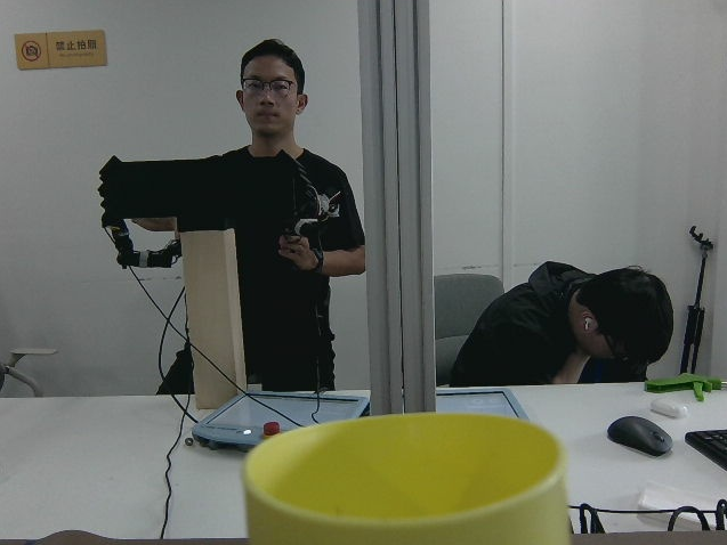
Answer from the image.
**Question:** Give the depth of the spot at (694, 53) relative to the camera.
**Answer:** 236.1 cm.

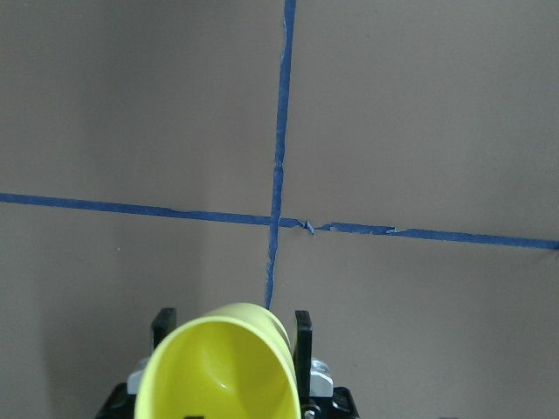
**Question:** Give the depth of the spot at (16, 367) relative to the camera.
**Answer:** 47.8 cm.

